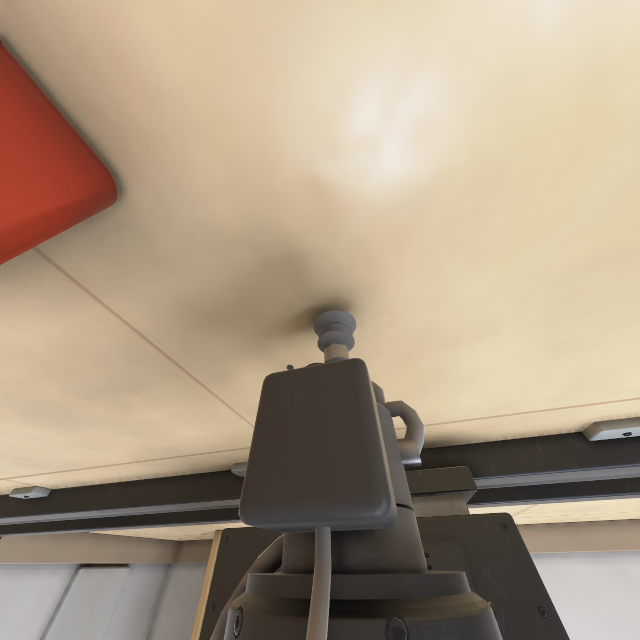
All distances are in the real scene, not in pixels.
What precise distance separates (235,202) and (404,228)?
0.077 m

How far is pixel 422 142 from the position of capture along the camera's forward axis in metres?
0.087

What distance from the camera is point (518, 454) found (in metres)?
0.286

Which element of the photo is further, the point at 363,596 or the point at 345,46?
the point at 345,46

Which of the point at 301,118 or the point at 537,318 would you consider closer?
the point at 301,118

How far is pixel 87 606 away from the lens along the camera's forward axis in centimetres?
93.5

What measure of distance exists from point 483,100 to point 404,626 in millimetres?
139

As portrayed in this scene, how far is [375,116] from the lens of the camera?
8.2cm

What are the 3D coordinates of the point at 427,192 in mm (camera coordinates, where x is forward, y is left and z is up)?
(99, -46, 54)

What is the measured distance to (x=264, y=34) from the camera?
0.225 ft

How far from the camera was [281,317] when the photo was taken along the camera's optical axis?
0.147m

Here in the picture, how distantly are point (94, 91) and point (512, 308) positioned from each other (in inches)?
8.52

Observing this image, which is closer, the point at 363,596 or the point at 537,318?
the point at 363,596

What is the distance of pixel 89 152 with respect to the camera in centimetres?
8.3

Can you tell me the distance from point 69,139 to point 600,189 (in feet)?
0.668

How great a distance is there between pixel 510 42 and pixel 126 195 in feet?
0.476

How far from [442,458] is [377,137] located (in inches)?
14.14

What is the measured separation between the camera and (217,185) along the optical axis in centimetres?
9.6

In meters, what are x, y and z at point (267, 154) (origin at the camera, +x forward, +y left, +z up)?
(0.089, 0.020, 0.063)

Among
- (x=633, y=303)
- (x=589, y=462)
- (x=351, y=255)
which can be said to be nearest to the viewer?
(x=351, y=255)

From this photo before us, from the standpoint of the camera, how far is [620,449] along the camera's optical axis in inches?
10.38

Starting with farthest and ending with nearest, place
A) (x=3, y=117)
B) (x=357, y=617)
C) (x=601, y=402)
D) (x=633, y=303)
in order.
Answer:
(x=601, y=402) > (x=633, y=303) > (x=3, y=117) > (x=357, y=617)

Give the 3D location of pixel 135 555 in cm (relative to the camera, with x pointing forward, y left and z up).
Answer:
(111.9, 88.6, -113.1)
